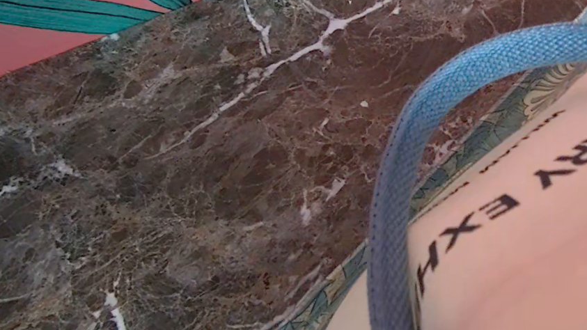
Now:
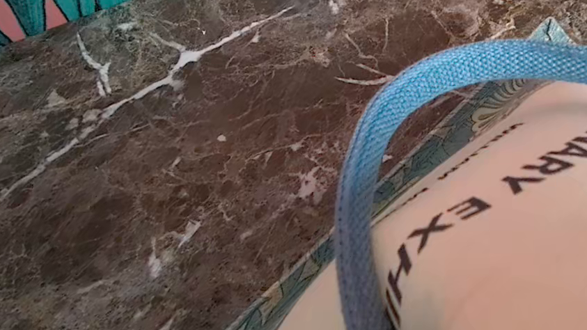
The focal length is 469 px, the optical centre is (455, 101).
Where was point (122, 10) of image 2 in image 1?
out of view
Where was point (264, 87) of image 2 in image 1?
[404, 58]
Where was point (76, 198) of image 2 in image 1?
[243, 146]
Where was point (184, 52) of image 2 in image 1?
[332, 20]
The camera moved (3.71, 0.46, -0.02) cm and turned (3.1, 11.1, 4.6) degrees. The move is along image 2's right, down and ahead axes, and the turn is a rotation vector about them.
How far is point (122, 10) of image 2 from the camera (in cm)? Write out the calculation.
In image 1: out of view, so can't triangulate
Depth by eye ≈ 43.7 cm
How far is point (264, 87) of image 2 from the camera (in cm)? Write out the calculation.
In image 1: (404, 58)
Lens distortion: small
Corrected for the turn = (404, 58) rotated by (-3.1, -11.1, -4.6) degrees = (307, 90)
Parallax in x = 307 - 264 = 43 px
Pixels from centre = 307 - 455 = -148 px
Depth = (focal length * move right - pixels from centre * move ahead) / parallax = (469 * 3.71 - (-148) * (-0.02)) / 43 = (1739.99 - 2.96) / 43 = 1737.03 / 43 = 40.4 cm
